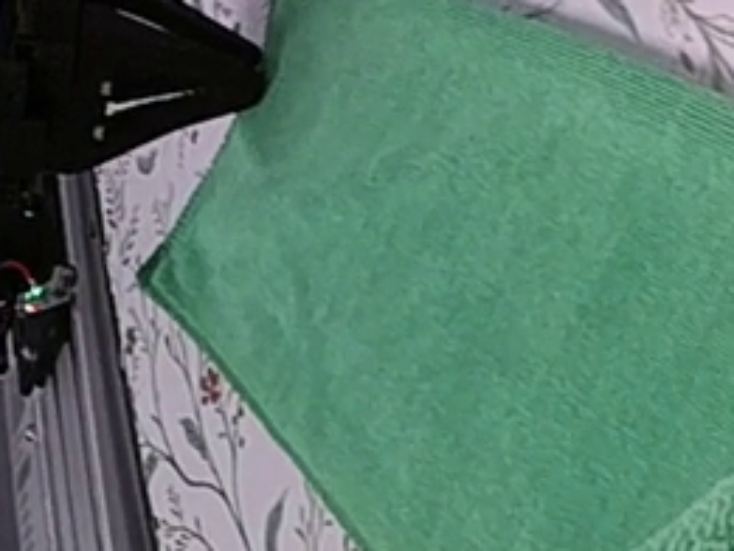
Which is the closer of the two, the spot at pixel (580, 316) or the spot at pixel (164, 392)? Reply in plain English.
The closer one is the spot at pixel (580, 316).

Of the spot at pixel (302, 96) and the spot at pixel (437, 366), which is a longer way from the camera? Reply in plain English.
The spot at pixel (302, 96).

Which is further into the scene, the spot at pixel (451, 338) or the spot at pixel (66, 383)? Reply in plain English.
The spot at pixel (66, 383) is the farther one.

Depth to the spot at pixel (324, 321), please. In m, please. Reply in plain English.
0.30 m, roughly.

Distance of the spot at pixel (437, 366) relative to the spot at pixel (66, 383), in m? Reply in plain English.
About 0.32 m, straight-line.

